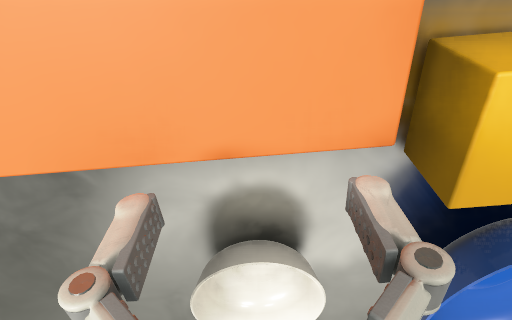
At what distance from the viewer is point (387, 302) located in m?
0.074

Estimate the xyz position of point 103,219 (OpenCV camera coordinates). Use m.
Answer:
(-0.125, 0.049, 0.259)

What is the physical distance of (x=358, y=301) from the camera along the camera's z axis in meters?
0.339

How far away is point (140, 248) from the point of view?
3.86 inches

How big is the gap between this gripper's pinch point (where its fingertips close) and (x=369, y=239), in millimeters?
43

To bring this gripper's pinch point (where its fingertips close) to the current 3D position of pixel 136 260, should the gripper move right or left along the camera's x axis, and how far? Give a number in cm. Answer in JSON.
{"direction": "left", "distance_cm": 3.5}

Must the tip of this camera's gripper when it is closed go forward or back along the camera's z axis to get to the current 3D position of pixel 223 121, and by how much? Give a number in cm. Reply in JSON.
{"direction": "forward", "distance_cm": 2.3}

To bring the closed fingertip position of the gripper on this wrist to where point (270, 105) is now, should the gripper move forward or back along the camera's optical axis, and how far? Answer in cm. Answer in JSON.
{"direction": "forward", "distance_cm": 1.9}

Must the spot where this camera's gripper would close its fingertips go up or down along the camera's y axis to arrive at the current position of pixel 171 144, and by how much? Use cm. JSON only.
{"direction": "up", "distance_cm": 2.2}

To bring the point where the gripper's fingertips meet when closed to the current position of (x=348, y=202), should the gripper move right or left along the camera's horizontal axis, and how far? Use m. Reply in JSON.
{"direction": "right", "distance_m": 0.035}

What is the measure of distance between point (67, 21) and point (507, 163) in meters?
0.210

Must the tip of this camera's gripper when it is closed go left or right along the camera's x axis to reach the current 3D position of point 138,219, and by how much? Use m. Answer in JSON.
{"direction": "left", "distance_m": 0.038}

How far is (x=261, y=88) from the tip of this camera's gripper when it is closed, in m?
0.048

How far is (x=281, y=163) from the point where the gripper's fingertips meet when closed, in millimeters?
116

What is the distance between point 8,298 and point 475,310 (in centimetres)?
47.4

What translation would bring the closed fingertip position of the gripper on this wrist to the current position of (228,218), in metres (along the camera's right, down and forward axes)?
(-0.022, 0.034, 0.144)

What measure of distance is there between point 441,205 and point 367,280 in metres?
0.109

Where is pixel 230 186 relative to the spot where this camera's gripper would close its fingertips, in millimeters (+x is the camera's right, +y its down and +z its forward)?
(-19, 6, 125)

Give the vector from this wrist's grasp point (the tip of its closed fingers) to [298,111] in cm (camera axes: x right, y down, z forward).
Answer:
(2.0, -3.6, 2.1)

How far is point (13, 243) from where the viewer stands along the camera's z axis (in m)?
0.271
